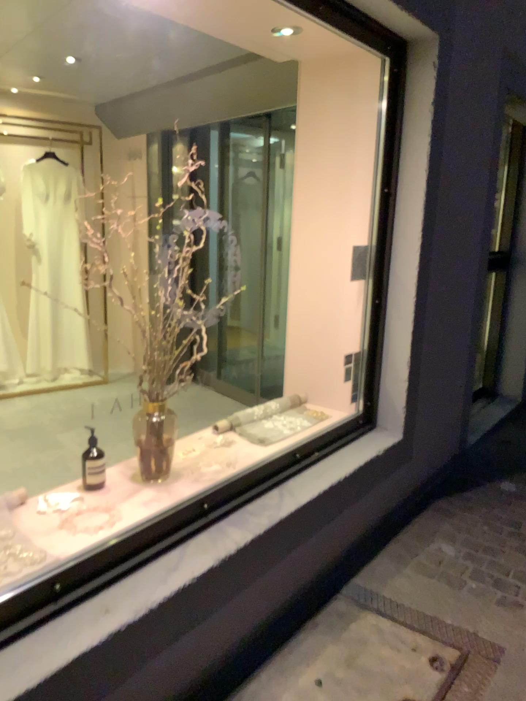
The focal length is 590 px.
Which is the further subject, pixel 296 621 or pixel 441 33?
pixel 441 33

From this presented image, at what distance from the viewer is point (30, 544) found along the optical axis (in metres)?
1.56

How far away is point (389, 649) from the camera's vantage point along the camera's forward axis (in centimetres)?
187

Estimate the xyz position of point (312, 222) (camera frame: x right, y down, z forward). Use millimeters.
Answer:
(235, -565, 2742)

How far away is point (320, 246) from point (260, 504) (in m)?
1.29

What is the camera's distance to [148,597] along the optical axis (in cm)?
148

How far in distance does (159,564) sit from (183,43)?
8.36ft

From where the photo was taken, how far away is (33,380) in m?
4.48

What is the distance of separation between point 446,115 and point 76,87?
284 centimetres

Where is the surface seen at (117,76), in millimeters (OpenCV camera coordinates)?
(-946, -1748, 3854)

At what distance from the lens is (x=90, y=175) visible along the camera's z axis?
4.56m

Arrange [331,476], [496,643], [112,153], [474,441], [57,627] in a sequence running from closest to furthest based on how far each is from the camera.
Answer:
[57,627] → [496,643] → [331,476] → [474,441] → [112,153]

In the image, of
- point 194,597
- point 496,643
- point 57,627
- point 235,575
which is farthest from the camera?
point 496,643

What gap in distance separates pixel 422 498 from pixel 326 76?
6.75 ft

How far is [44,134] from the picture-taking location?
4273 mm

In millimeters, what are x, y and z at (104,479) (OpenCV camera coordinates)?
(-547, 474, 2037)

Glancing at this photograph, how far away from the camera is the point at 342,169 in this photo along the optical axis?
2.66 meters

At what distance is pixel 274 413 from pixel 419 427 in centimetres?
75

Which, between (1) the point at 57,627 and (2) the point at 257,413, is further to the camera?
(2) the point at 257,413

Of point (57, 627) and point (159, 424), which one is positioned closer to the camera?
point (57, 627)

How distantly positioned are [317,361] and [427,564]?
3.35ft

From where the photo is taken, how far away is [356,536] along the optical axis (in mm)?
2451

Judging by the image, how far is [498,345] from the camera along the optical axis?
4672 mm
